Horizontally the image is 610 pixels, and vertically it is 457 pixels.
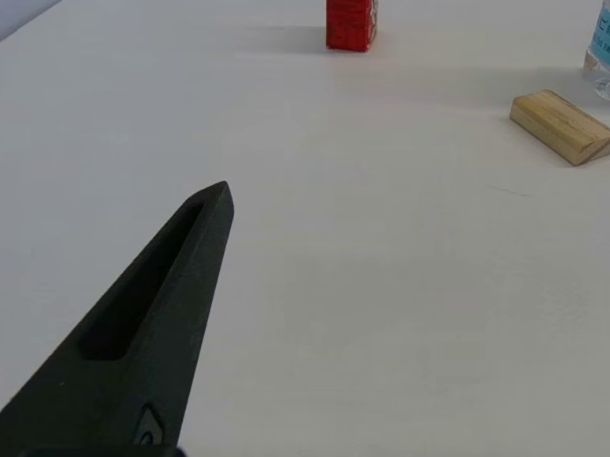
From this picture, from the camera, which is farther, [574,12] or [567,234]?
[574,12]

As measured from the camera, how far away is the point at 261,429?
0.181 meters

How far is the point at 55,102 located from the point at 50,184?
0.095 m

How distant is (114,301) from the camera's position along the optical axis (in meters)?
0.089

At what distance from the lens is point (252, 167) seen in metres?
0.296

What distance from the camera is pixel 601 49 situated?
322mm

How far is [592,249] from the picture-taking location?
22.7 centimetres

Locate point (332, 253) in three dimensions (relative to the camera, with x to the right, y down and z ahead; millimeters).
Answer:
(14, 12, 241)

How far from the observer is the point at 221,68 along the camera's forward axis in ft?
1.288

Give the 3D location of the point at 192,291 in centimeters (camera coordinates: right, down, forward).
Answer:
(-2.0, 1.1, 9.8)

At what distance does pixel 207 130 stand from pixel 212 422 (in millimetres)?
195

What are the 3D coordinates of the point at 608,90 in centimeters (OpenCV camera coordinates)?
(21.4, -9.8, 32.7)

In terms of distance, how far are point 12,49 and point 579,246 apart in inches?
16.99

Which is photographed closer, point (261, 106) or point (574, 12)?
point (261, 106)

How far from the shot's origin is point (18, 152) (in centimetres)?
32.0

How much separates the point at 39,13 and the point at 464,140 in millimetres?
404

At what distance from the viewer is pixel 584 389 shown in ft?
0.577

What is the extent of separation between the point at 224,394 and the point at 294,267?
65 mm

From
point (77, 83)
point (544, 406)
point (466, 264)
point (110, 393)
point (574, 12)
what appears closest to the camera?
point (110, 393)

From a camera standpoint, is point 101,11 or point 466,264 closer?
point 466,264

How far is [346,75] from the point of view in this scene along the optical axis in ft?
1.232

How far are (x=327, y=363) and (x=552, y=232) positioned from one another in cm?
13.1

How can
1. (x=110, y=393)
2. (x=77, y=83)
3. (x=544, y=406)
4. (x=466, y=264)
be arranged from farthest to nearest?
(x=77, y=83)
(x=466, y=264)
(x=544, y=406)
(x=110, y=393)
